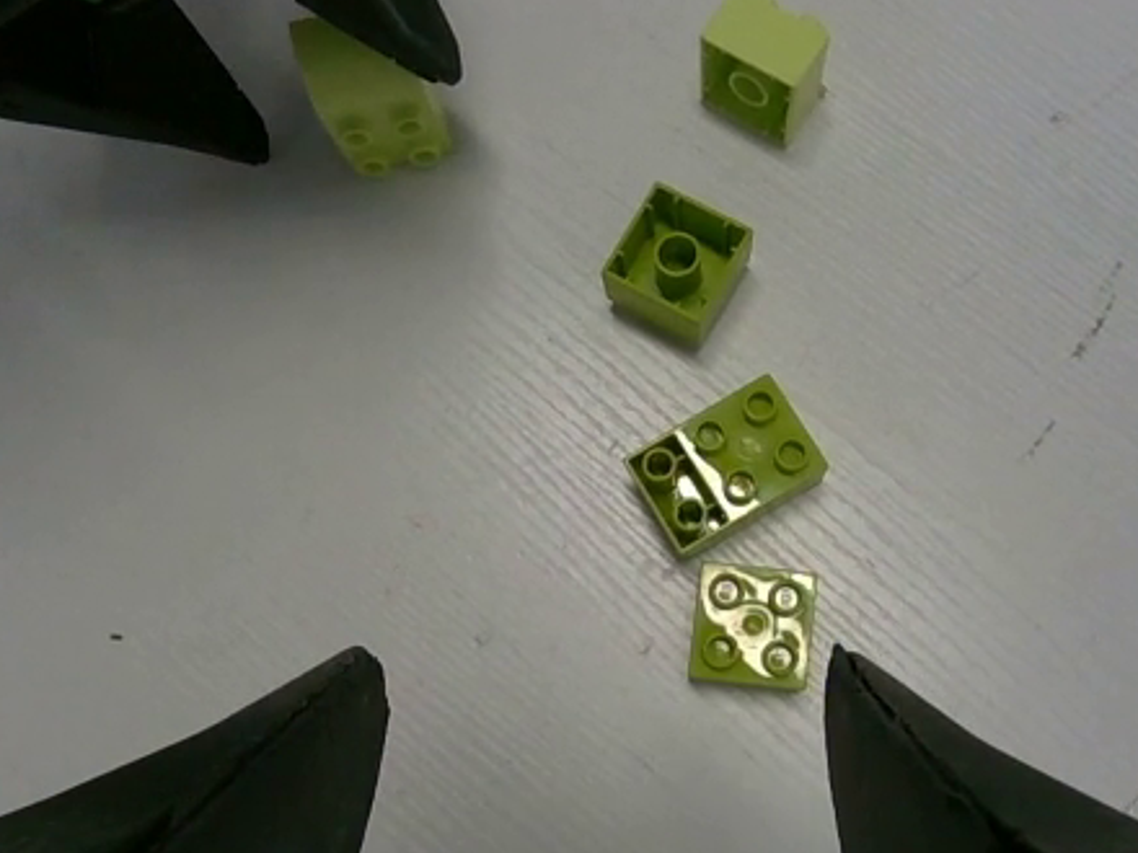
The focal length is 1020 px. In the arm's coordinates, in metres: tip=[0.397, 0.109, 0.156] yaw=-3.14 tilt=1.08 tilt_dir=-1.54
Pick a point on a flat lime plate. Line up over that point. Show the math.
Flat lime plate: at (753, 626)
Going straight down, the gripper lands at: (643, 718)
Error right in the picture ≈ 0.030 m
Error up in the picture ≈ 0.024 m
Picture right, in the arm's axes = (cos(yaw), sin(yaw)) = (cos(-3.14), sin(-3.14)) = (-1.000, -0.002)
Picture up, in the arm's axes = (-sin(yaw), cos(yaw)) = (0.002, -1.000)
Move = error right · picture right + error up · picture up = 0.030 · (-1.000, -0.002) + 0.024 · (0.002, -1.000) = (-0.030, -0.024) m
New position = tip + move = (0.397, 0.109) + (-0.030, -0.024) = (0.367, 0.085) m
Length of the move = √((-0.030)² + (-0.024)²) = 0.038 m
Lined up already (within 0.02 m)? 0.038 ≥ 0.02, so no
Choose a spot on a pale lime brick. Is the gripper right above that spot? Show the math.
Pale lime brick: at (373, 109)
Going straight down, the gripper lands at: (643, 718)
Error right in the picture ≈ -0.078 m
Error up in the picture ≈ 0.169 m
Picture right, in the arm's axes = (cos(yaw), sin(yaw)) = (cos(-3.14), sin(-3.14)) = (-1.000, -0.002)
Picture up, in the arm's axes = (-sin(yaw), cos(yaw)) = (0.002, -1.000)
Move = error right · picture right + error up · picture up = -0.078 · (-1.000, -0.002) + 0.169 · (0.002, -1.000) = (0.078, -0.169) m
New position = tip + move = (0.397, 0.109) + (0.078, -0.169) = (0.475, -0.060) m
Length of the move = √(0.078² + (-0.169)²) = 0.186 m
Lined up (within 0.02 m)? 0.186 ≥ 0.02, so no
